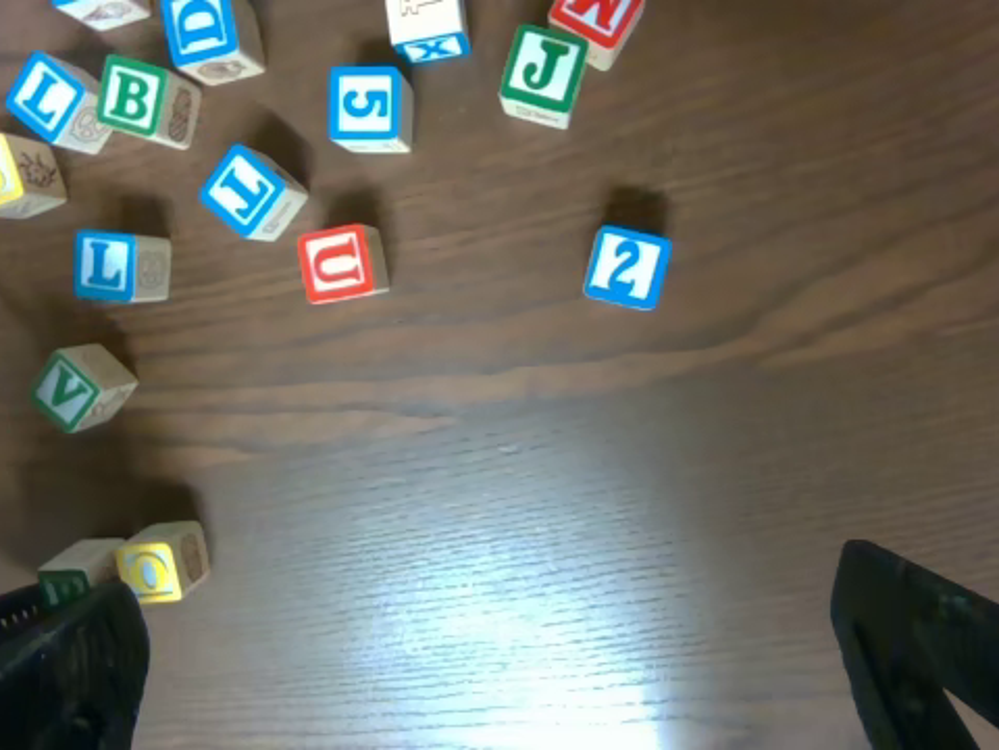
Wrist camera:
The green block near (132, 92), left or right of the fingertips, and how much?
left 14.8 cm
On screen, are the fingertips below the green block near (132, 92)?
yes
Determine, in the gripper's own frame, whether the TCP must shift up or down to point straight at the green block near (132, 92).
up
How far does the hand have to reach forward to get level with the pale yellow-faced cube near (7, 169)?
24.4 cm
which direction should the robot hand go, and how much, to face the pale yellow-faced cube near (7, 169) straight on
left 21.2 cm and up 2.8 cm
